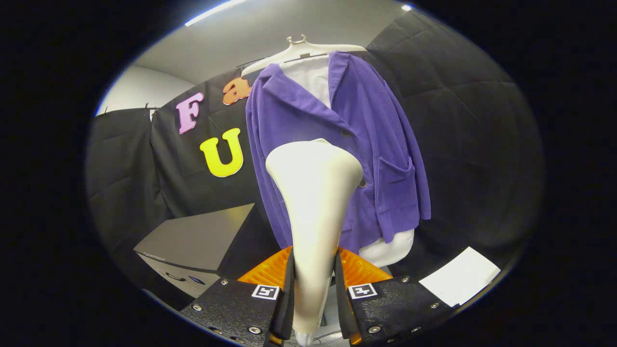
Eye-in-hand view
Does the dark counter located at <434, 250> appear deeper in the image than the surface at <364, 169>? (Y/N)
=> Y
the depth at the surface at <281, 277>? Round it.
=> 8 cm
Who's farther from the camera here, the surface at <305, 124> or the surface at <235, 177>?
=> The surface at <235, 177>
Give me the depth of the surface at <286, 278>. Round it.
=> 8 cm
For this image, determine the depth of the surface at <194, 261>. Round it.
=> 22 cm
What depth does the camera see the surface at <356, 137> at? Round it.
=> 32 cm
